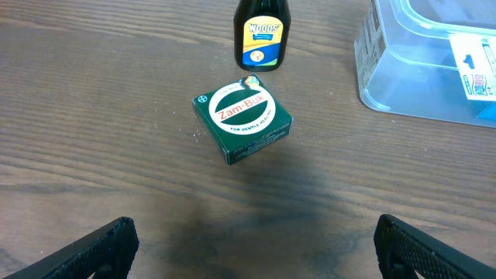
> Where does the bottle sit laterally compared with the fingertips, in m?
0.011 metres right
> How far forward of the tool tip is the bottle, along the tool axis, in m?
0.173 metres
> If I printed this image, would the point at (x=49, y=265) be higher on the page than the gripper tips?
no
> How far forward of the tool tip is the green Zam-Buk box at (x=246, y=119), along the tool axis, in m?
0.124 metres
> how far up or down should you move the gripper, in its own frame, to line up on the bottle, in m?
0.072 metres up
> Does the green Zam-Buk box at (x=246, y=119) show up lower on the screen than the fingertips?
no
